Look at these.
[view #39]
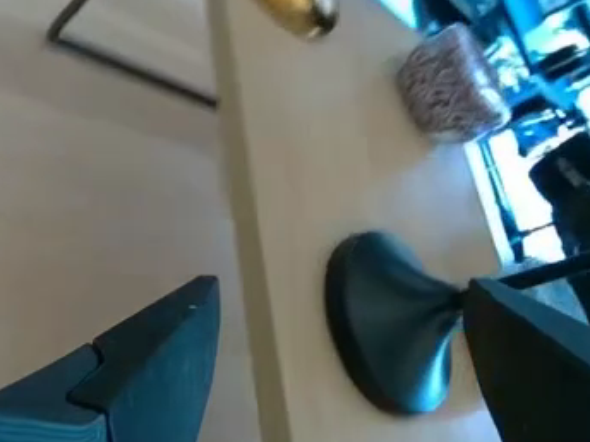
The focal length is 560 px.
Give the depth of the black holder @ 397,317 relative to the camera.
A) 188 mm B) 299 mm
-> A) 188 mm
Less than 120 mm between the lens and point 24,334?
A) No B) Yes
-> A) No
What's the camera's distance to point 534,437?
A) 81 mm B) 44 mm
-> A) 81 mm
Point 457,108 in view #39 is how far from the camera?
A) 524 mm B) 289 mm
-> B) 289 mm
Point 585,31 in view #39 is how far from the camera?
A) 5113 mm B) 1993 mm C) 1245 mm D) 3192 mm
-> D) 3192 mm
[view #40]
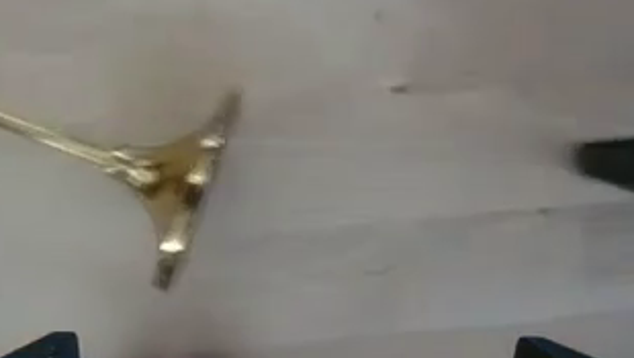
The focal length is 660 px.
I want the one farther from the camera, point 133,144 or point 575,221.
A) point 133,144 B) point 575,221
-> B) point 575,221
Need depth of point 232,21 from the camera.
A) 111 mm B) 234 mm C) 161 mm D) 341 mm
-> B) 234 mm
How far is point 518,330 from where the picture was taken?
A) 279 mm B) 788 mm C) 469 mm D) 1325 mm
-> A) 279 mm
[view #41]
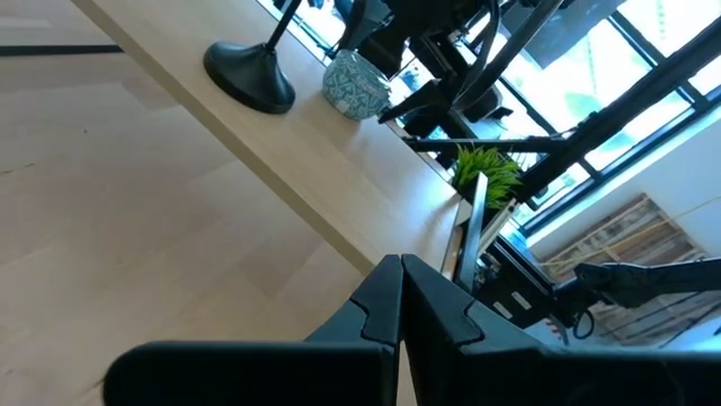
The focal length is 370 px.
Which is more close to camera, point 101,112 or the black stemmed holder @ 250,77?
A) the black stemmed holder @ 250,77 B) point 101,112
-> A) the black stemmed holder @ 250,77
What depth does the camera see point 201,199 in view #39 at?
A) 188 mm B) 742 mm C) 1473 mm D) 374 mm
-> D) 374 mm
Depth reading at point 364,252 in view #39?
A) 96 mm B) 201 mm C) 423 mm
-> B) 201 mm
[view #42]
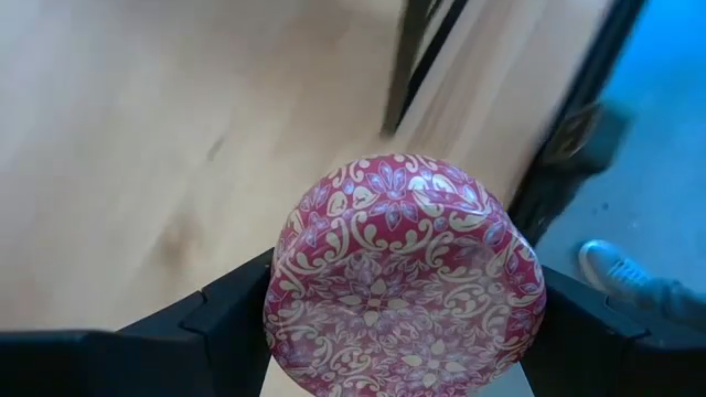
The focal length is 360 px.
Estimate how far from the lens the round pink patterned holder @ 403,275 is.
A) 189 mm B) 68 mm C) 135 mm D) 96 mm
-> B) 68 mm
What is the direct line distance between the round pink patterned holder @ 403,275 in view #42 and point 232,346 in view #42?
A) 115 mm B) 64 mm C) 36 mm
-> C) 36 mm
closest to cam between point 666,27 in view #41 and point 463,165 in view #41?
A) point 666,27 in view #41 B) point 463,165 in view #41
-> B) point 463,165 in view #41
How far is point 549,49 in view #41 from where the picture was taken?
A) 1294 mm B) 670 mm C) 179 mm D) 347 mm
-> A) 1294 mm
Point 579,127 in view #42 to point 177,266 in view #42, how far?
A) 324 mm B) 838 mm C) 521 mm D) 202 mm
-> A) 324 mm
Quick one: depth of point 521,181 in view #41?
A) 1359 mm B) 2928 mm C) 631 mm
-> C) 631 mm
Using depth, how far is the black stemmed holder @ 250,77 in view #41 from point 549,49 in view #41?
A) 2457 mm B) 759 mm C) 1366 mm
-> C) 1366 mm
